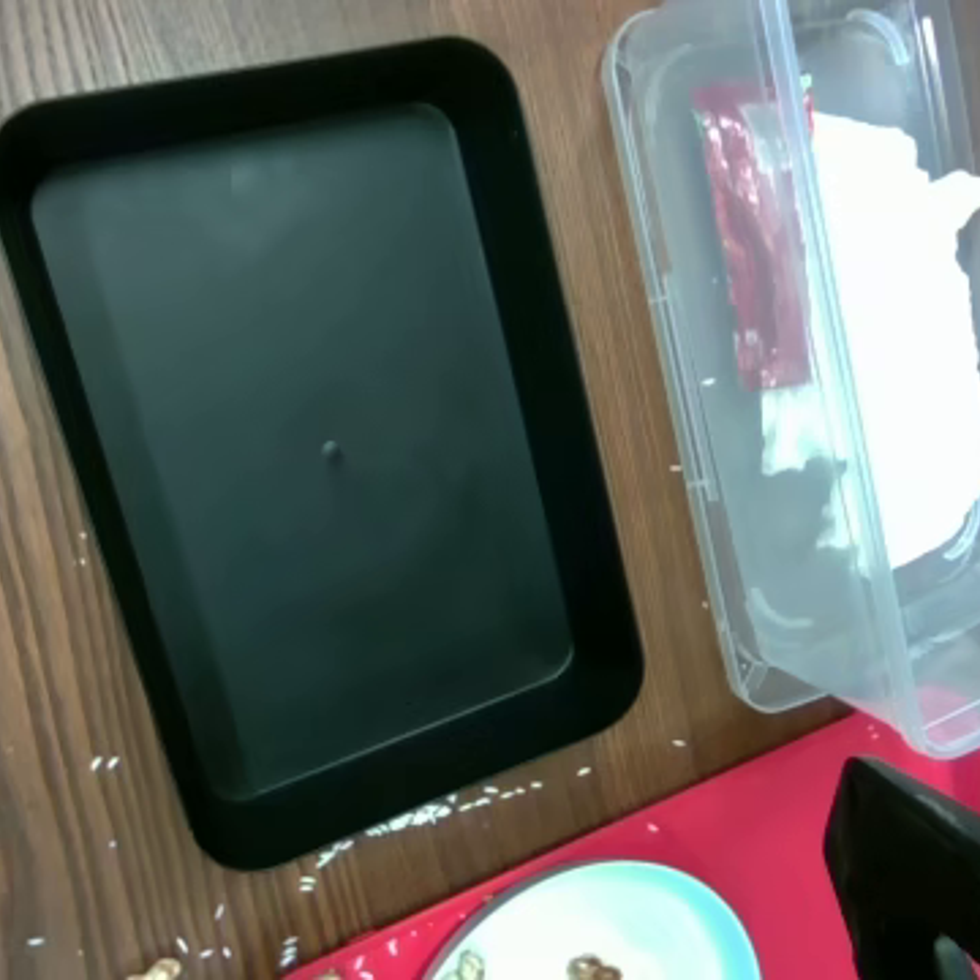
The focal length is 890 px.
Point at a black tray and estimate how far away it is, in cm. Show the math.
Location: (325, 434)
Endpoints: (235, 72), (406, 812)
Span in the image = sqrt((406 - 235)^2 + (812 - 72)^2) = 760 px
True span ≈ 28.4 cm
Depth = focal length * true span / span in the image = 890 * 28.4 / 760 = 33.3 cm
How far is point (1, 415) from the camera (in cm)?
31.5
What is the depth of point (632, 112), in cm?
38.1
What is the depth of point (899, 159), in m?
0.40
